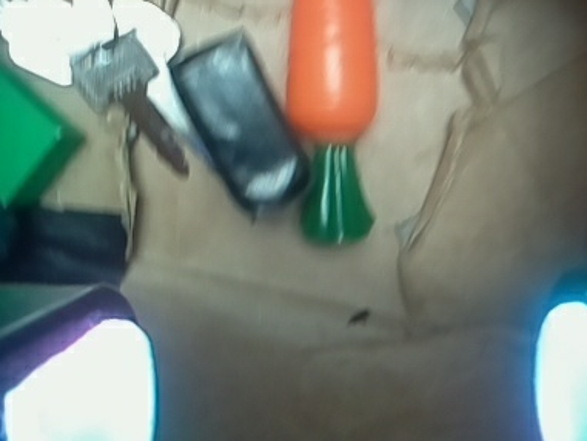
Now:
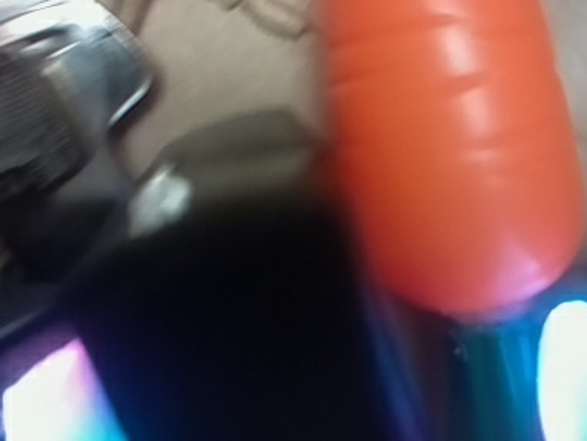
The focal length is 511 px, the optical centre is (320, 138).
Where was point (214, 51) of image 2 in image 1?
[206, 23]
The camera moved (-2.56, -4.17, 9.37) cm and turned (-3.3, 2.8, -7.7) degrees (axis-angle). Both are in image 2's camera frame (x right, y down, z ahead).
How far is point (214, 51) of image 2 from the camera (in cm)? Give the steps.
Same point in image 1: (206, 23)
Lens distortion: small
With the camera's turn undone = (206, 23) rotated by (3.3, -2.8, 7.7) degrees = (197, -26)
Disparity in y = -26 - 51 = -77 px
Pixels from centre = -26 - 138 = -164 px
Depth = (focal length × move down - pixels from centre × move ahead) / disparity = (511 × (-4.17) - (-164) × 9.37) / (-77) = (-2130.87 - (-1536.68)) / (-77) = -594.19 / (-77) = 7.7 cm
